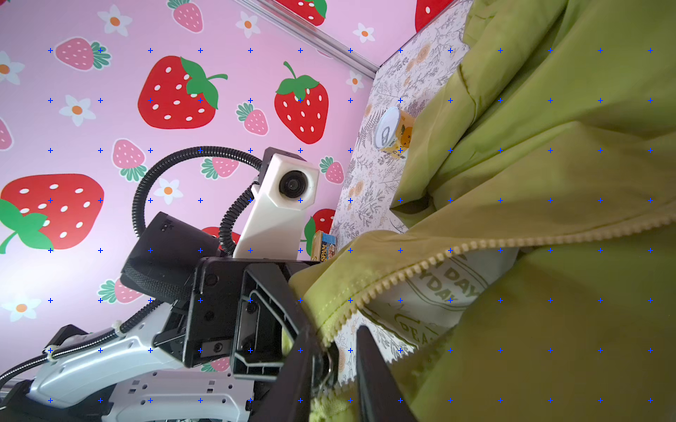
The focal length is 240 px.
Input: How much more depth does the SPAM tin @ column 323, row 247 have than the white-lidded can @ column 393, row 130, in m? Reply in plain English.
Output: The depth gap between the white-lidded can @ column 393, row 130 and the farther SPAM tin @ column 323, row 247 is 0.210 m.
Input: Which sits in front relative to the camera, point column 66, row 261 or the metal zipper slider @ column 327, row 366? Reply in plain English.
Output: Of point column 66, row 261 and the metal zipper slider @ column 327, row 366, the camera is closer to the metal zipper slider @ column 327, row 366.
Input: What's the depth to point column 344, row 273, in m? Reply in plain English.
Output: From the look of it, point column 344, row 273 is 0.112 m from the camera.
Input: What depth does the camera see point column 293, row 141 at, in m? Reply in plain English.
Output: From the lens, point column 293, row 141 is about 0.717 m away.
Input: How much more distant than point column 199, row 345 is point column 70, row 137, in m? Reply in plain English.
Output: The depth of point column 70, row 137 minus the depth of point column 199, row 345 comes out to 0.393 m.
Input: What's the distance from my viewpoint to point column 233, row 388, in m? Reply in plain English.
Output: Point column 233, row 388 lies at roughly 0.383 m from the camera.
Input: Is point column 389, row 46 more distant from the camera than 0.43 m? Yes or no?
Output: yes
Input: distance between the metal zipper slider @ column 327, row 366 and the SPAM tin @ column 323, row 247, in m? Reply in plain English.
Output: The vector from the metal zipper slider @ column 327, row 366 to the SPAM tin @ column 323, row 247 has a length of 0.505 m.
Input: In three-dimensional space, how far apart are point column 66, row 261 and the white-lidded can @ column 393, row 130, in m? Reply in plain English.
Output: The straight-line distance between point column 66, row 261 and the white-lidded can @ column 393, row 130 is 0.792 m.
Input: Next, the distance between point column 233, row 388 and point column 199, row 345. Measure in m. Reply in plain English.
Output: As the crow flies, point column 233, row 388 to point column 199, row 345 is 0.308 m.
